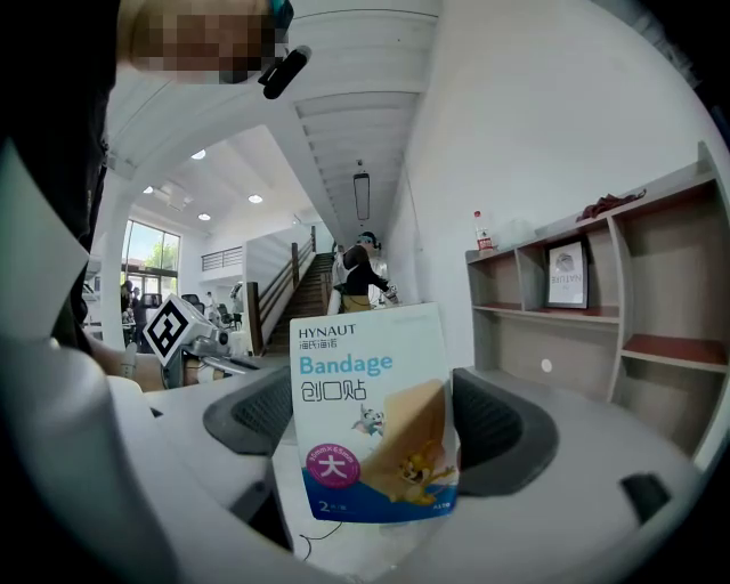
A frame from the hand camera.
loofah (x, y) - no loofah in view
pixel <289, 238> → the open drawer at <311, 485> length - no open drawer in view
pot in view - N
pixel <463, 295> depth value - 1.06 meters
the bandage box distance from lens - 0.06 meters
